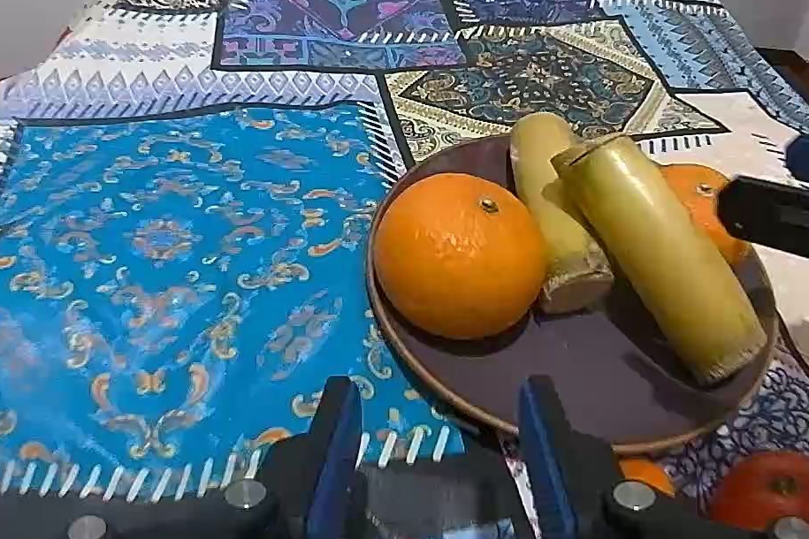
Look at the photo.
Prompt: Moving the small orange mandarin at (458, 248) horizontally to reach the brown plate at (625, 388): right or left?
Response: right

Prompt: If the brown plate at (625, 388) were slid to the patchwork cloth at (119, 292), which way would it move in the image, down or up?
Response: up

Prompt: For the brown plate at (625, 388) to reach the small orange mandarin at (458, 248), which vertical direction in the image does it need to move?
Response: up

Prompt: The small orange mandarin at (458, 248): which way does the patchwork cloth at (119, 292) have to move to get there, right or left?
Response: right

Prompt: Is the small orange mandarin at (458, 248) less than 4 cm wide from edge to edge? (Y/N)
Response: N

